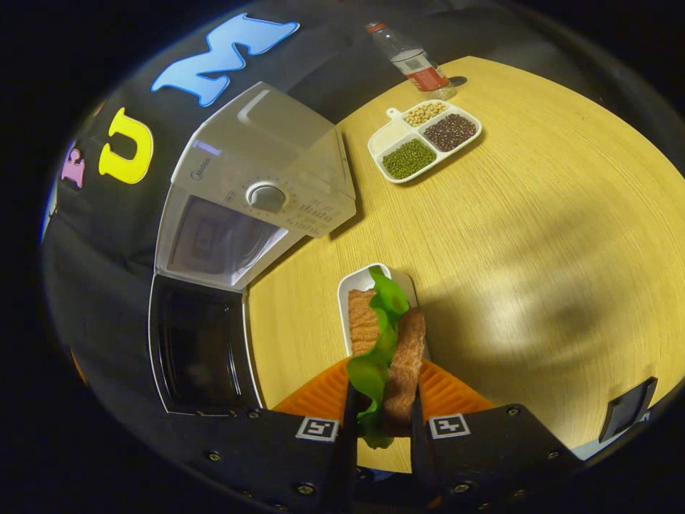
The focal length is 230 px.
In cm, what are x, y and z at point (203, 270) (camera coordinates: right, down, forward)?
(-32.9, 3.4, 46.6)

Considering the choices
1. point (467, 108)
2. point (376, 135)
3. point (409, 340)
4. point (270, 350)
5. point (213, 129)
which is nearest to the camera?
point (409, 340)

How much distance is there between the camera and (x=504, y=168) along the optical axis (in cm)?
18.6

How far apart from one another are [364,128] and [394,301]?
17.28 inches

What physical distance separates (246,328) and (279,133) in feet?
1.539

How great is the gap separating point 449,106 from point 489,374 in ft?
1.275

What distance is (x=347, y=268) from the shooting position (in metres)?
0.316

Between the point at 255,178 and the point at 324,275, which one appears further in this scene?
the point at 324,275

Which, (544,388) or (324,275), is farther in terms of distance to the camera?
(324,275)

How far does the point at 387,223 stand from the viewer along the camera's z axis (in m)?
0.287

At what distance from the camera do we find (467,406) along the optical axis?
0.218 ft

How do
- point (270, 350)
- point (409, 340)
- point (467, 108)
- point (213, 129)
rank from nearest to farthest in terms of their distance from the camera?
point (409, 340), point (213, 129), point (467, 108), point (270, 350)

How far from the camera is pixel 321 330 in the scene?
32.1 cm

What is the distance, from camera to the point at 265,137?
0.226 meters

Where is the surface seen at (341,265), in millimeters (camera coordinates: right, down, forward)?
(-2, 14, 326)

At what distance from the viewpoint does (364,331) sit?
0.118 m

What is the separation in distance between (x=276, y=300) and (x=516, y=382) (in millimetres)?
421

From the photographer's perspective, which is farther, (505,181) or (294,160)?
(294,160)

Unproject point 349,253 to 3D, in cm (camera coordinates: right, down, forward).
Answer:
(1.0, -0.5, 32.0)

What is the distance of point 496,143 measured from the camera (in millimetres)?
196

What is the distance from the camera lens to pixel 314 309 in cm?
34.5

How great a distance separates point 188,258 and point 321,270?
1.038 feet

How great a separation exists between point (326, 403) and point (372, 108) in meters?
0.573
